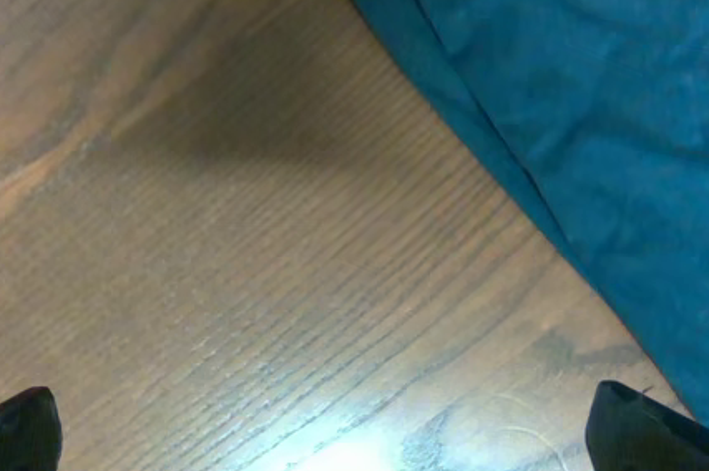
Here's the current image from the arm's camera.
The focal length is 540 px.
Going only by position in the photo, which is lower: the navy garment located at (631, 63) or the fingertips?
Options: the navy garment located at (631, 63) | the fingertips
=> the fingertips
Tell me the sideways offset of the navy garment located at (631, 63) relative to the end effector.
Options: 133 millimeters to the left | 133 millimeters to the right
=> 133 millimeters to the right
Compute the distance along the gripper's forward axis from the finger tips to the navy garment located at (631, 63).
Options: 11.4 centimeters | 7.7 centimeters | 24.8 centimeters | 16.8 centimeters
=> 16.8 centimeters
